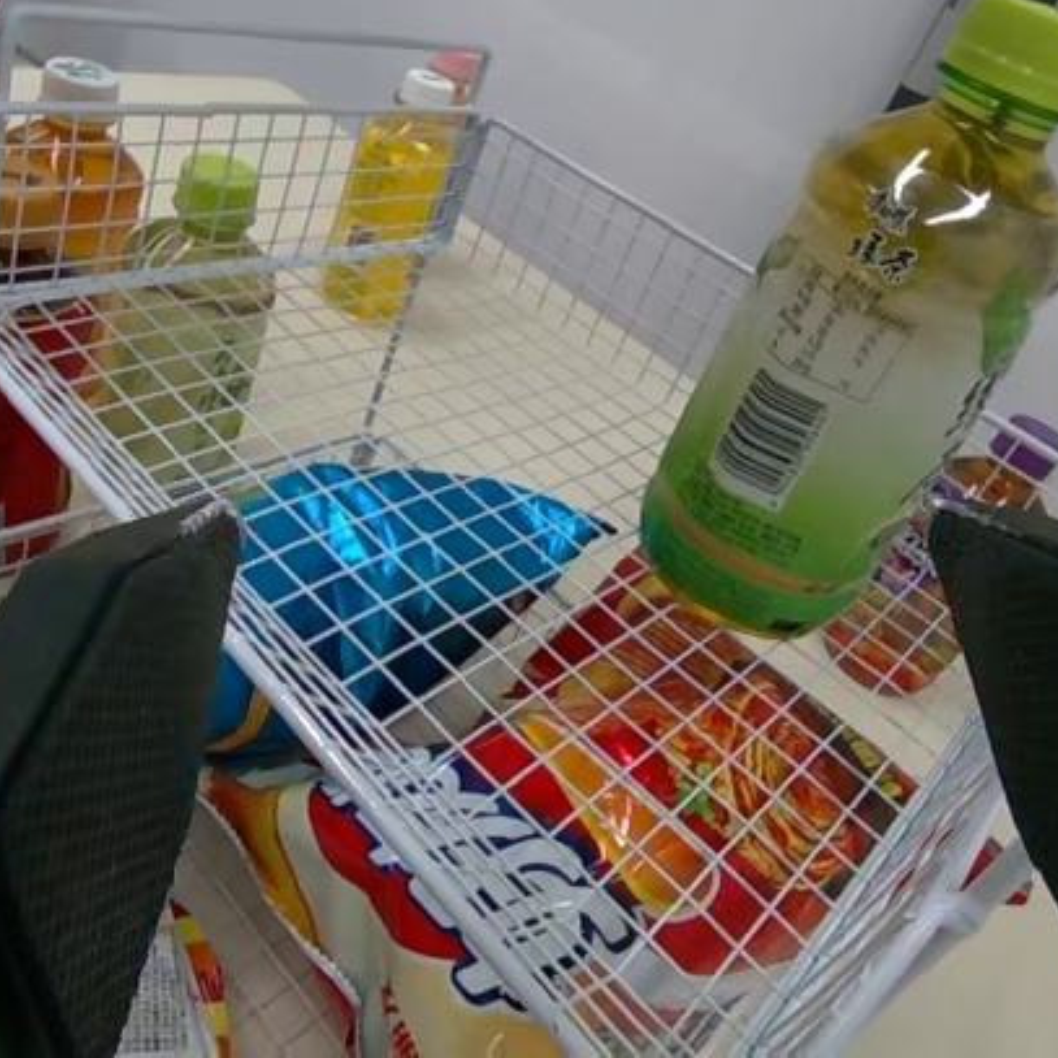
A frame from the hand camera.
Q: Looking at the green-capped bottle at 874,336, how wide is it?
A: 2.2in.
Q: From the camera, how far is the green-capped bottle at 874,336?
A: 8.2in.
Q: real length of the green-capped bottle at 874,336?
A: 6.0in.
